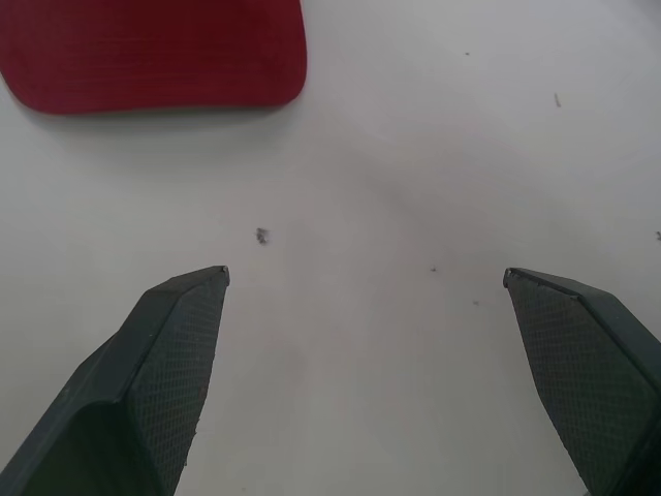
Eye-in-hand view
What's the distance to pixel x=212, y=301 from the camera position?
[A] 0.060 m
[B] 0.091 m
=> [B] 0.091 m
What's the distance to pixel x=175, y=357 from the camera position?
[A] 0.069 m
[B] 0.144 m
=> [A] 0.069 m
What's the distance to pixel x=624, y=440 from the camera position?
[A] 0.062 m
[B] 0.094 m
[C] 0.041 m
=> [A] 0.062 m
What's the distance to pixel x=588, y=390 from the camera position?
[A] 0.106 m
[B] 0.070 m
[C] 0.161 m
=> [B] 0.070 m
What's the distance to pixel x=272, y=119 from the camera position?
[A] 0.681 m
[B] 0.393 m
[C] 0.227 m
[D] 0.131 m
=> [C] 0.227 m
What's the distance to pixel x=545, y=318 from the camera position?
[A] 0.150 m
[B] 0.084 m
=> [B] 0.084 m
